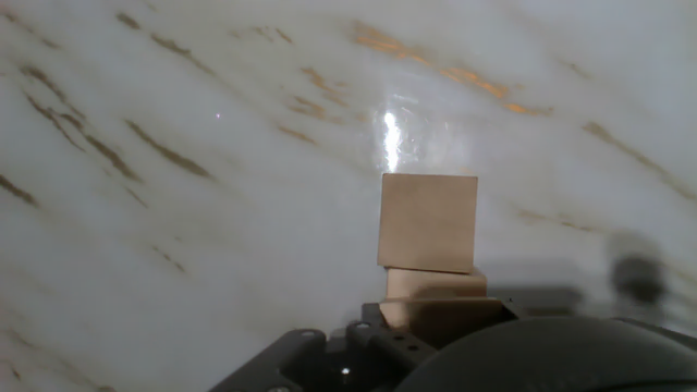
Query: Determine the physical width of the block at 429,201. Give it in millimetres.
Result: Around 47 millimetres.
